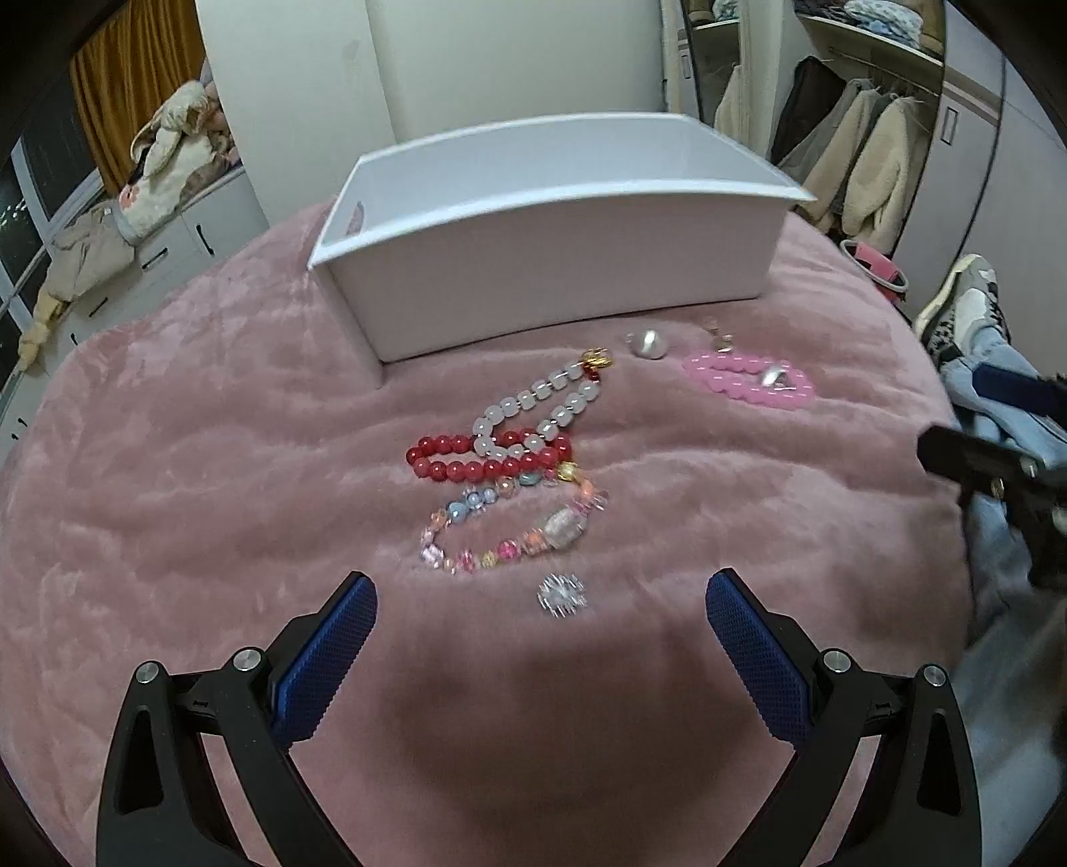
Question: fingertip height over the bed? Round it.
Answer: 5 centimetres

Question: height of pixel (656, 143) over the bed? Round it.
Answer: 8 centimetres

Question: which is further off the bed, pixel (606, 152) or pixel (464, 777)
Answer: pixel (606, 152)

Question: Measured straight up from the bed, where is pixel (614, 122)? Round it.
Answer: 10 centimetres

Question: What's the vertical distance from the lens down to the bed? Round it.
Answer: 18 centimetres

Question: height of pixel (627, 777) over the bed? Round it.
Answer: 0 centimetres

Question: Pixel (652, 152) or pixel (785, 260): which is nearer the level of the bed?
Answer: pixel (785, 260)

